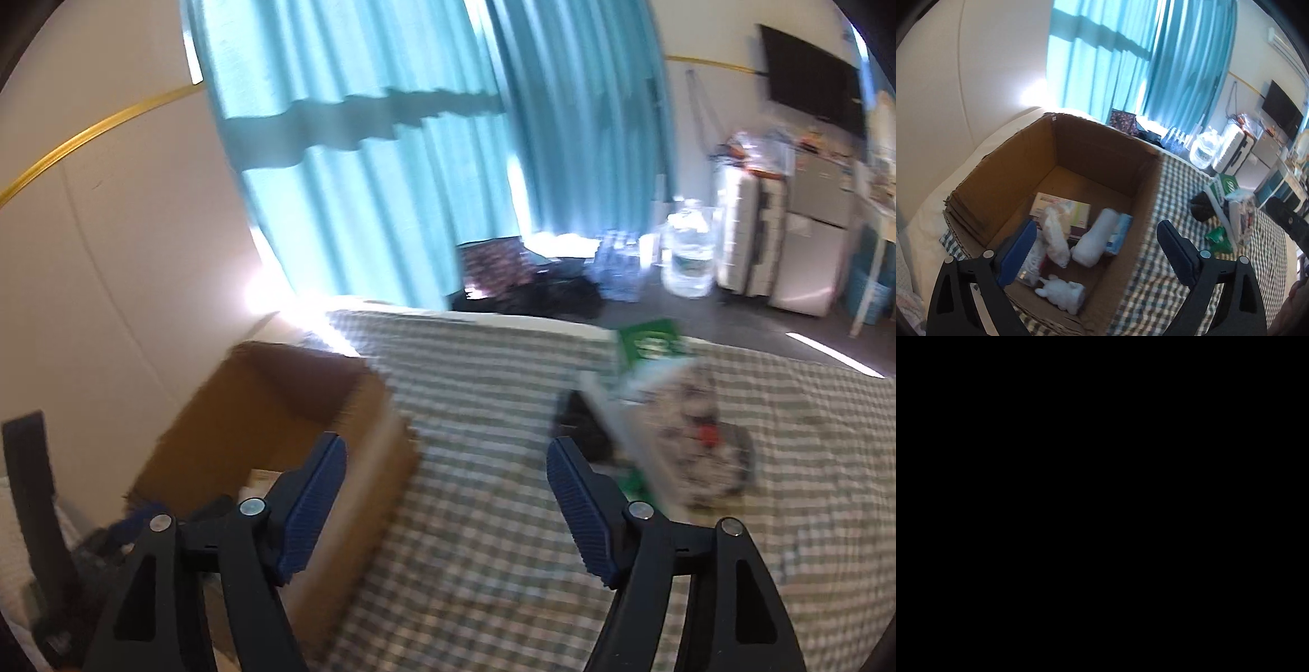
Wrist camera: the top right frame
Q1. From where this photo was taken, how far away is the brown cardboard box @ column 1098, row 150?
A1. Roughly 29.1 cm from the viewpoint.

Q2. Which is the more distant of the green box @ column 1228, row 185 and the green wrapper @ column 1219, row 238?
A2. the green box

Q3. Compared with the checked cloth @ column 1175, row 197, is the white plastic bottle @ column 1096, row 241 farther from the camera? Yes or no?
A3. No.

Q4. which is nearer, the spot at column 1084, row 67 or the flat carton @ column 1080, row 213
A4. The flat carton @ column 1080, row 213 is the nearer one.

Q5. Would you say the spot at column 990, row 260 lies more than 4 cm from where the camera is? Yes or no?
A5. Yes.

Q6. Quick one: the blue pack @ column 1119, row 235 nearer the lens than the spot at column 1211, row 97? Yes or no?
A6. Yes.

